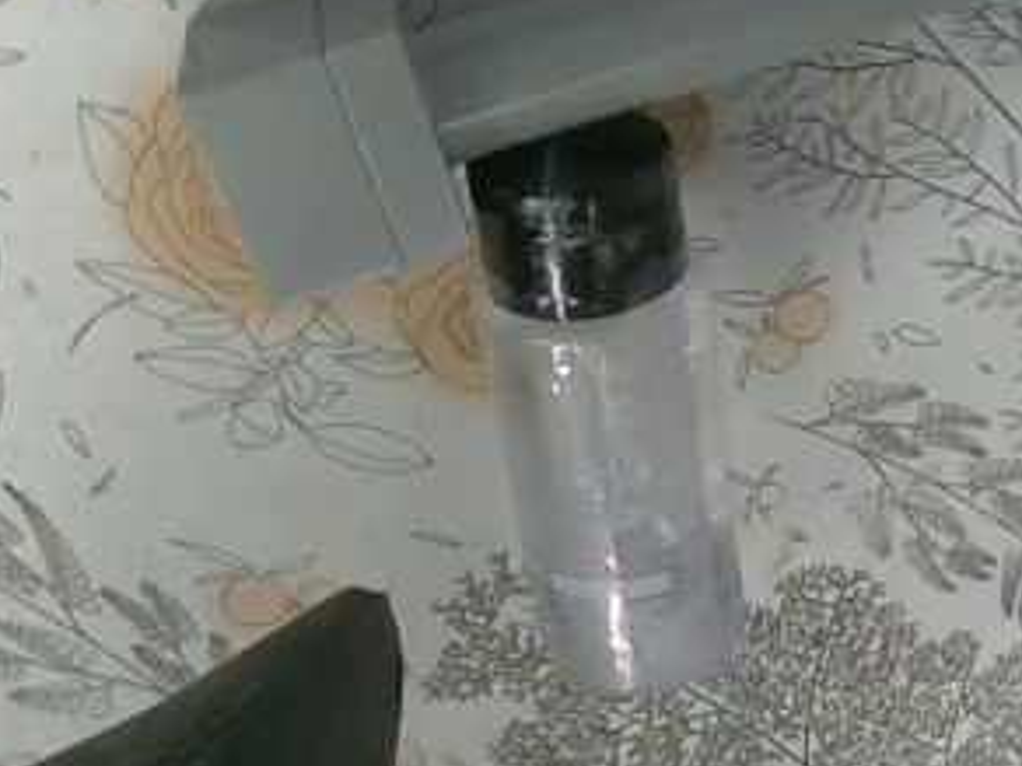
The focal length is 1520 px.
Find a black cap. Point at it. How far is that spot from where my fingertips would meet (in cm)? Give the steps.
Where the fingertips would meet: at (723, 606), depth ≈ 14.9 cm
Black cap: at (579, 218), depth ≈ 20.5 cm
Ahead = object depth - fingertip depth = 20.5 - 14.9 = 5.6 cm
Right of the fingertips ≈ -2.0 cm
Down from the fingertips ≈ -4.6 cm
Straight-line distance = √(ahead² + right² + down²) = √(5.6² + (-2.0)² + (-4.6)²) = 7.5 cm
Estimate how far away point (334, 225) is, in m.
0.196
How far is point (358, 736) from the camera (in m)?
0.130
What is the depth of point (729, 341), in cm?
25.9
